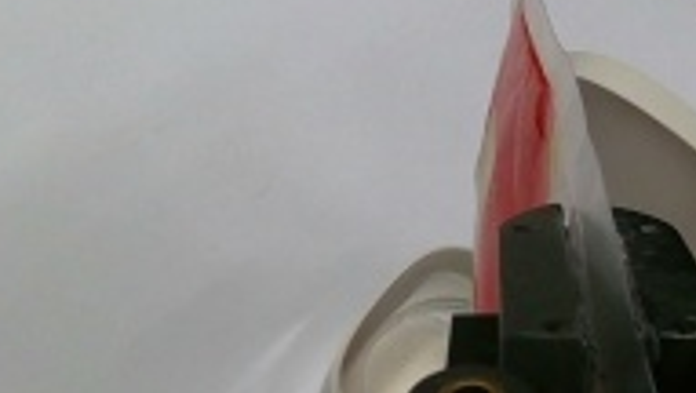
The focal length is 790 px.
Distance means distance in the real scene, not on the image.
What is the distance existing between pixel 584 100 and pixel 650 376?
0.431ft

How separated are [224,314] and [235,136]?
8.6 cm

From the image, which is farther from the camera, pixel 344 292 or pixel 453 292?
pixel 344 292

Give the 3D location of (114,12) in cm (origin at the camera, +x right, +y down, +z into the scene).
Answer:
(-10.5, -8.4, 40.3)

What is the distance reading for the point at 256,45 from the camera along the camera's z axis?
0.404 meters

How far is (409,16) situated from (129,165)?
0.530ft

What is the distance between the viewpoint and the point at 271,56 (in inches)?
15.85

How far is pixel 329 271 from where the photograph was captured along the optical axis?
0.351 metres

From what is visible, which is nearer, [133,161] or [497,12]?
[133,161]

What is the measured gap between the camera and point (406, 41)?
41.8 cm

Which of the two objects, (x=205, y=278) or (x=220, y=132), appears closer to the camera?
(x=205, y=278)

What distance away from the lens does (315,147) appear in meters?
0.381

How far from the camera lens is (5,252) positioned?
1.112ft

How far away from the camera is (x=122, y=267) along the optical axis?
34.2cm

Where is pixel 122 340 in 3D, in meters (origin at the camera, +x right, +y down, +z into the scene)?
(-0.086, 0.057, 0.326)

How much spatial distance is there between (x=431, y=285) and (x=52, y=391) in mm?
154

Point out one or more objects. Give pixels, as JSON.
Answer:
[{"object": "red-and-clear pouch", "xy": [533, 136]}]

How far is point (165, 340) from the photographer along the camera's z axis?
32.8cm
